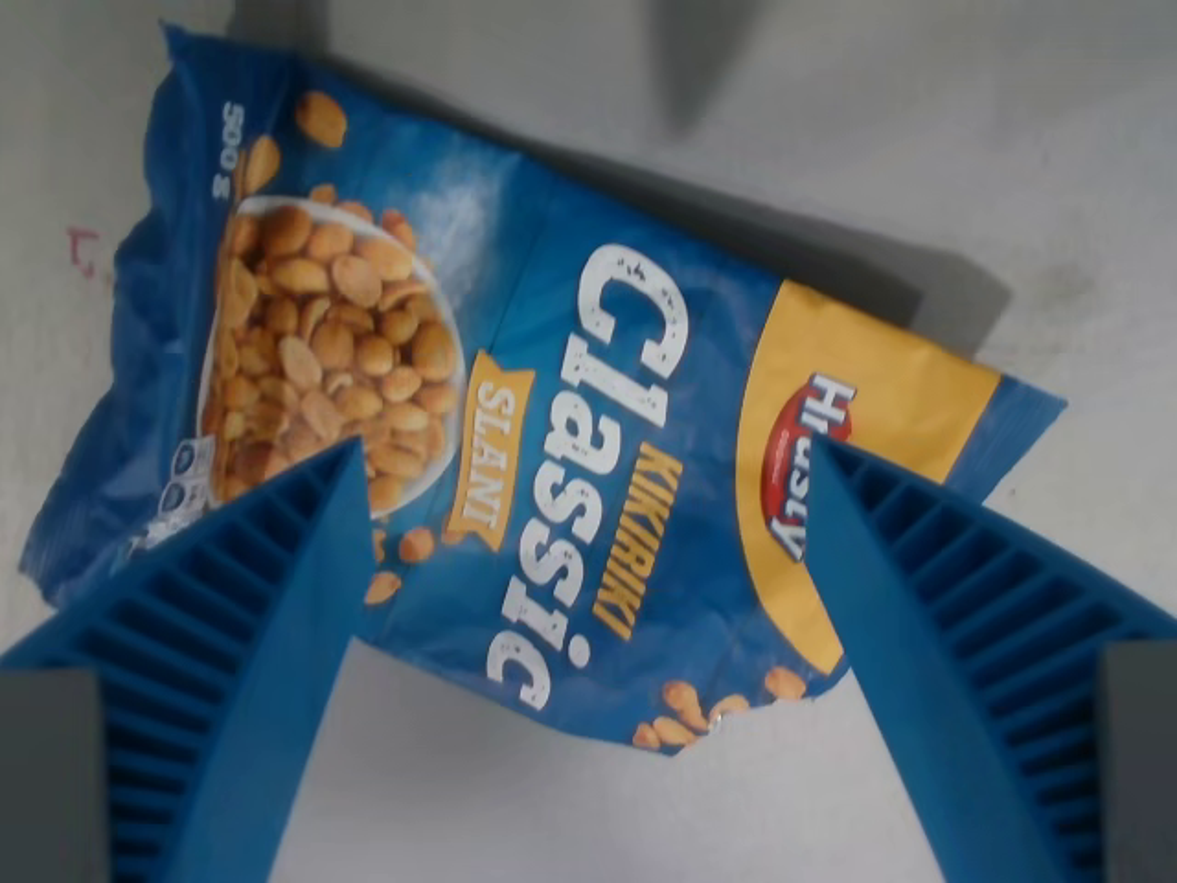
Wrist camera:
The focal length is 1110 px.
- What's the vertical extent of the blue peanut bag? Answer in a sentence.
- It's 4.2 cm tall.
